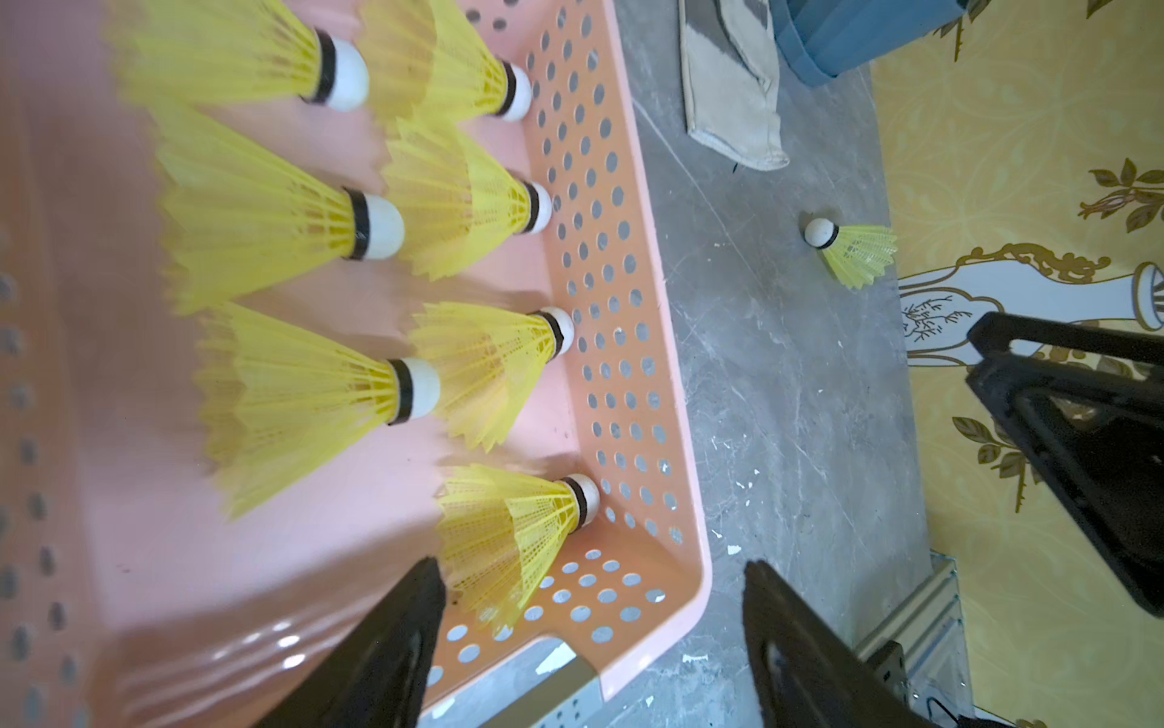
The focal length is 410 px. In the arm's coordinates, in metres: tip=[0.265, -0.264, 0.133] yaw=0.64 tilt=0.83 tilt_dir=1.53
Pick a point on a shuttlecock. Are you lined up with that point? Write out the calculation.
Shuttlecock: pixel (507, 524)
Going straight down, the gripper lands at: (438, 497)
Offset right in the picture ≈ 0.021 m
Offset up in the picture ≈ -0.008 m
Picture right, in the arm's axes = (cos(yaw), sin(yaw)) = (cos(0.64), sin(0.64)) = (0.802, 0.597)
Picture up, in the arm's axes = (-sin(yaw), cos(yaw)) = (-0.597, 0.802)
Move = offset right × picture right + offset up × picture up = 0.021 × (0.802, 0.597) + (-0.008) × (-0.597, 0.802) = (0.022, 0.006) m
New position = tip + move = (0.265, -0.264) + (0.022, 0.006) = (0.287, -0.258) m
Length of the move = √(0.022² + 0.006²) = 0.023 m
Lined up (within 0.02 m)? 0.023 ≥ 0.02, so no
